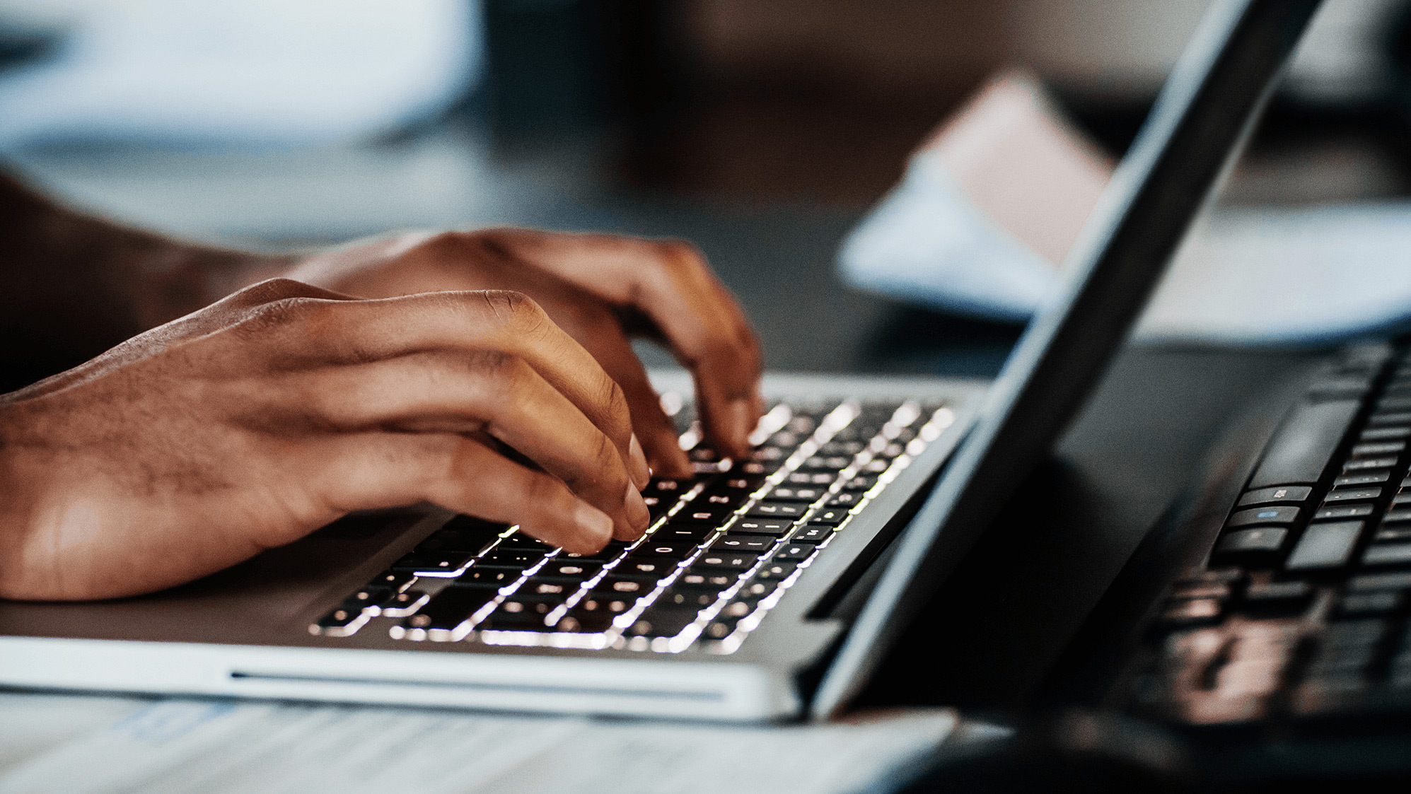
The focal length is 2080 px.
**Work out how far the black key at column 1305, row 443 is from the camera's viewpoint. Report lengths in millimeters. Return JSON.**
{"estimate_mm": 660}

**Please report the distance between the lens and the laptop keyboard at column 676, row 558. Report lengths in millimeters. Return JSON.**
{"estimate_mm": 609}

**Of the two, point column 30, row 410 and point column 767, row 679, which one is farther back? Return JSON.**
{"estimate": "point column 30, row 410"}

